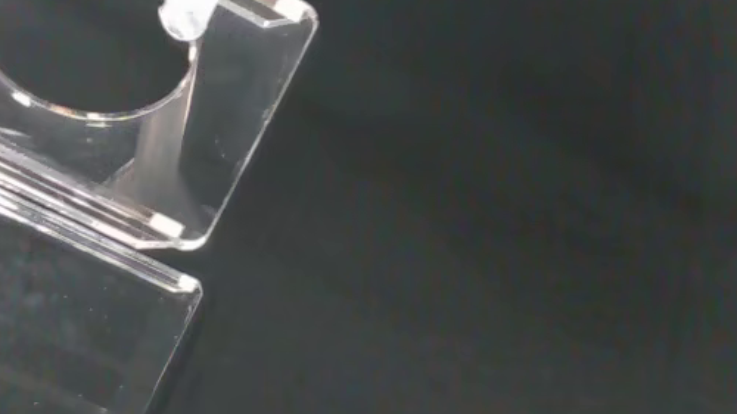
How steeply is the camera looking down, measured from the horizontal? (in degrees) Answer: 54
